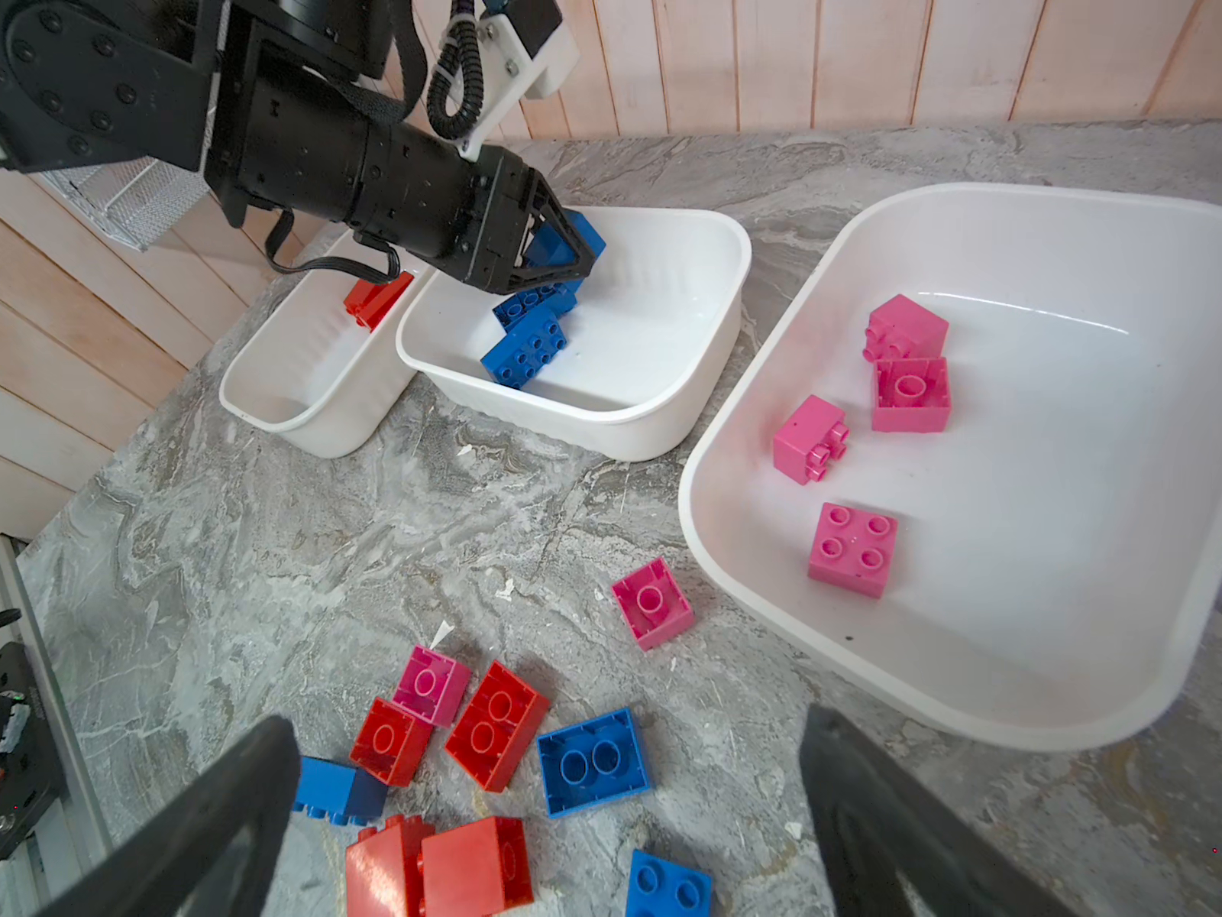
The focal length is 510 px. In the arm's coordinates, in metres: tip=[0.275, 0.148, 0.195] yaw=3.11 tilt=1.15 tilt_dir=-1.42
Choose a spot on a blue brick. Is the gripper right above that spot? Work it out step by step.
Blue brick: pixel (594, 769)
Spot straight below the gripper: (686, 809)
Error right in the image ~ -0.039 m
Error up in the image ~ 0.016 m
Image right, in the arm's axes = (cos(yaw), sin(yaw)) = (cos(3.11), sin(3.11)) = (-1.000, 0.032)
Image up, in the arm's axes = (-sin(yaw), cos(yaw)) = (-0.032, -1.000)
Move = error right * image right + error up * image up = -0.039 * (-1.000, 0.032) + 0.016 * (-0.032, -1.000) = (0.038, -0.017) m
Goal = tip + move = (0.275, 0.148) + (0.038, -0.017) = (0.313, 0.131) m
Length of the move = sqrt(0.038**2 + (-0.017)**2) = 0.042 m
Lined up (within 0.02 m)? 0.042 >= 0.02, so no
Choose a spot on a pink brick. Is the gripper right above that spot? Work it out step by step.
Pink brick: pixel (854, 542)
Spot straight below the gripper: (686, 809)
Error right in the image ~ 0.099 m
Error up in the image ~ 0.096 m
Image right, in the arm's axes = (cos(yaw), sin(yaw)) = (cos(3.11), sin(3.11)) = (-1.000, 0.032)
Image up, in the arm's axes = (-sin(yaw), cos(yaw)) = (-0.032, -1.000)
Move = error right * image right + error up * image up = 0.099 * (-1.000, 0.032) + 0.096 * (-0.032, -1.000) = (-0.102, -0.093) m
Goal = tip + move = (0.275, 0.148) + (-0.102, -0.093) = (0.173, 0.055) m
Length of the move = sqrt((-0.102)**2 + (-0.093)**2) = 0.138 m
Lined up (within 0.02 m)? 0.138 >= 0.02, so no
